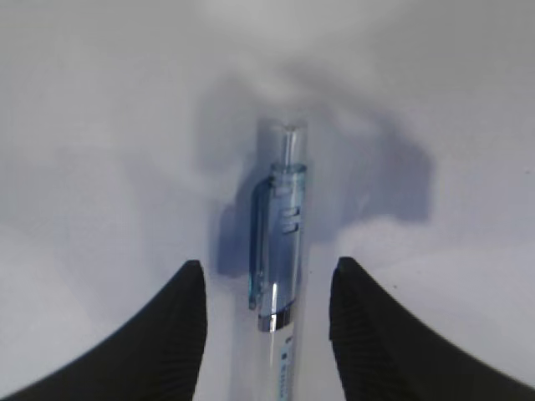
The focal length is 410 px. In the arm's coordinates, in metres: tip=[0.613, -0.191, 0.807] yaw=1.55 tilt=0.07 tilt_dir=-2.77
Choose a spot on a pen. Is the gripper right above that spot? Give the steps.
Pen: pixel (279, 194)
Going straight down, the gripper lands at: (265, 265)
Offset right in the image ≈ 0.004 m
Offset up in the image ≈ 0.022 m
Image right, in the arm's axes = (cos(yaw), sin(yaw)) = (cos(1.55), sin(1.55)) = (0.021, 1.000)
Image up, in the arm's axes = (-sin(yaw), cos(yaw)) = (-1.000, 0.021)
Move = offset right * image right + offset up * image up = 0.004 * (0.021, 1.000) + 0.022 * (-1.000, 0.021) = (-0.022, 0.004) m
Target = tip + move = (0.613, -0.191) + (-0.022, 0.004) = (0.591, -0.187) m
Length of the move = sqrt((-0.022)^2 + 0.004^2) = 0.022 m
Lined up (within 0.02 m)? 0.022 >= 0.02, so no
